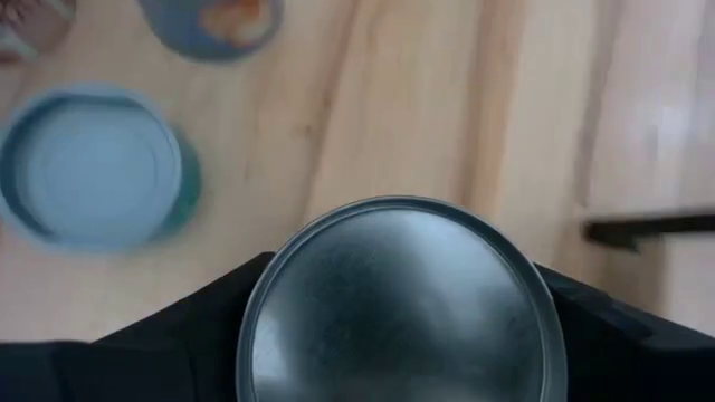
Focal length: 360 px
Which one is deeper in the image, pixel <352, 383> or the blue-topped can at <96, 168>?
blue-topped can at <96, 168>
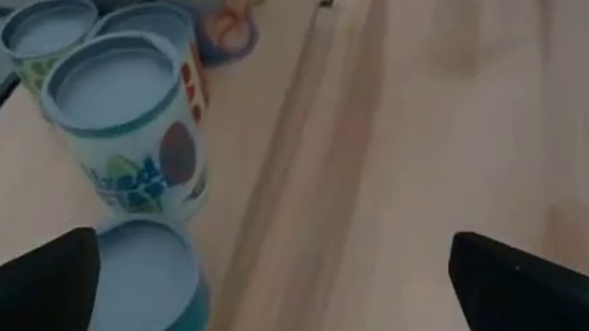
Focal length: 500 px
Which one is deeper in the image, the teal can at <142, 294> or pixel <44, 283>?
teal can at <142, 294>
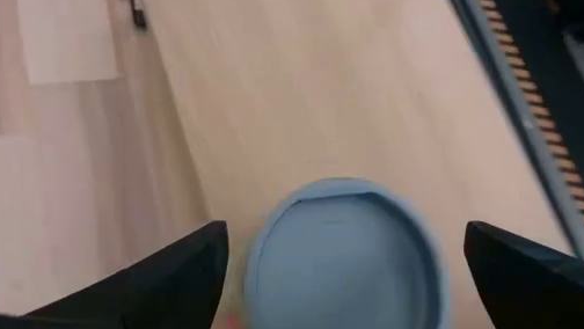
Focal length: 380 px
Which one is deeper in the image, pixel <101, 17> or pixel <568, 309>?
pixel <101, 17>
